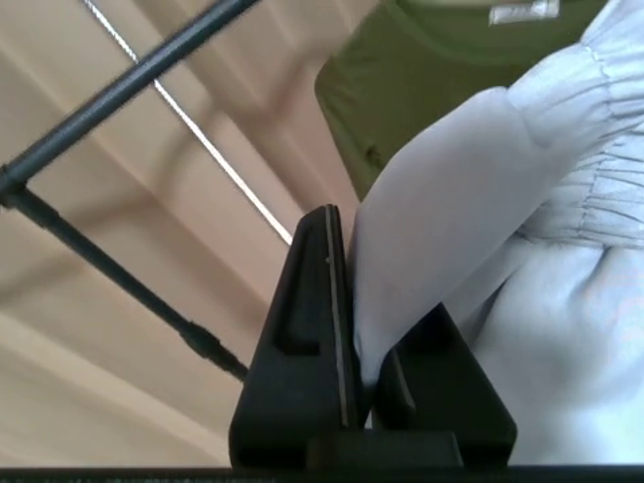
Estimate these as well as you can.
camera to the point at (x=264, y=297) distance pls
(Unit: inches)
Answer: 34.7
Report the depth value at the point at (x=236, y=185). (Unit: inches)
Answer: 25.6
What's the depth to the point at (x=85, y=28)? (Unit: inches)
Answer: 19.3
Can you tell how far the point at (x=87, y=70) is from the camera? (Unit: inches)
Answer: 20.5
Between the point at (x=150, y=450) and the point at (x=189, y=328), how far is it? (Unit: inches)
Answer: 24.1
Are the camera and the point at (x=189, y=328) separated by more than 9.5 inches?
Answer: yes
How far would I have to move to get from the point at (x=264, y=297) to the point at (x=61, y=399) in a straight line? (Unit: inches)
Answer: 17.0
What is the depth value of the point at (x=61, y=399)? (Unit: inches)
Answer: 32.5
